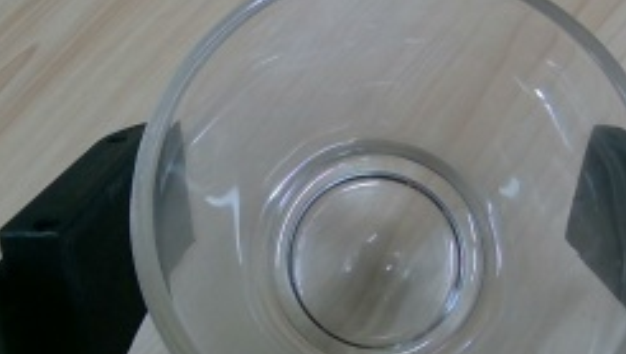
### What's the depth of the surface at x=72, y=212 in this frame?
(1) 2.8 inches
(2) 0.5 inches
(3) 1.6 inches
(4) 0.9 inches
1

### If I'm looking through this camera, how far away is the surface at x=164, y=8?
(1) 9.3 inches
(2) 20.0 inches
1

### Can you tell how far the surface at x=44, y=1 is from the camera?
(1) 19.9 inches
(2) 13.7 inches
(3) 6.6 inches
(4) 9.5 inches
4

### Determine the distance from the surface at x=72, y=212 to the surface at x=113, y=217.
0.3 inches

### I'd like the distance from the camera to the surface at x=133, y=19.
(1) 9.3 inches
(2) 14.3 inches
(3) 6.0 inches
1

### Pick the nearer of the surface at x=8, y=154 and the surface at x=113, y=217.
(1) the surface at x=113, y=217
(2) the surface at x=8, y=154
1

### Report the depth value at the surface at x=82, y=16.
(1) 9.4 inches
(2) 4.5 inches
1

